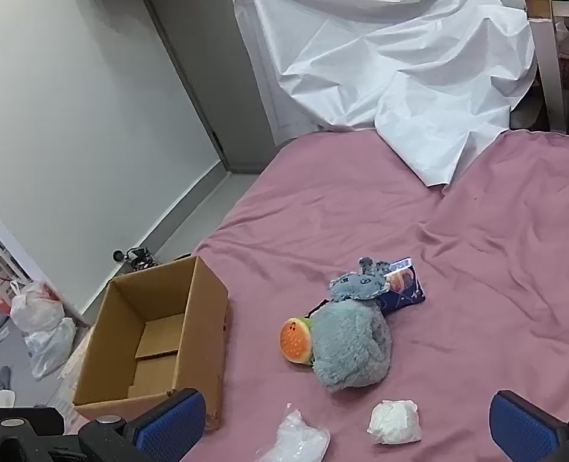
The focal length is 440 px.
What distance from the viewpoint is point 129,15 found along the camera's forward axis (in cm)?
153.0

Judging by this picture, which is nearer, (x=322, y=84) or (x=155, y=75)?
(x=322, y=84)

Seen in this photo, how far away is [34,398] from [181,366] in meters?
1.310

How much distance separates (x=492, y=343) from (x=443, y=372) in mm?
57

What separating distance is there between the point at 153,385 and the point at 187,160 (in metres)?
1.431

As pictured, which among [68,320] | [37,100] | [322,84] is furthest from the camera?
[68,320]

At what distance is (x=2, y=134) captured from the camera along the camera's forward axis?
1240mm

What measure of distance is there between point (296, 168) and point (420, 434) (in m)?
0.569

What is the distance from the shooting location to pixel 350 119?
0.849m

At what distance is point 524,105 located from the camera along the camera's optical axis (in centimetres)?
76.3

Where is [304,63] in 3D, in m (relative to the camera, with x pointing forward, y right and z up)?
(0.887, 0.035, 0.352)

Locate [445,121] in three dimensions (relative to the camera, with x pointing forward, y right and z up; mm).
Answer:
(767, 290, 209)

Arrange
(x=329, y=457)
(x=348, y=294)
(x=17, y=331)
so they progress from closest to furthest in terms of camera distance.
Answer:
1. (x=329, y=457)
2. (x=348, y=294)
3. (x=17, y=331)

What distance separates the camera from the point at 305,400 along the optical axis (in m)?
0.449

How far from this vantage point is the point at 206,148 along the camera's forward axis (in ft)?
6.392

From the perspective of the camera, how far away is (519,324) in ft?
1.276

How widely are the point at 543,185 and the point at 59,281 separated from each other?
58.99 inches

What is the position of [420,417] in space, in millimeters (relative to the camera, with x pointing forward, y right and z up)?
(369, 123, -171)

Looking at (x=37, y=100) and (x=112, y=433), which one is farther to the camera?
(x=37, y=100)

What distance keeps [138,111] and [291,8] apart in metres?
0.952

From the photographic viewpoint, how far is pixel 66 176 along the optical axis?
145.1cm

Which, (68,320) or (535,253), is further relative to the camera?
(68,320)

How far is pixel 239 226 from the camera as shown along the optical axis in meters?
0.754
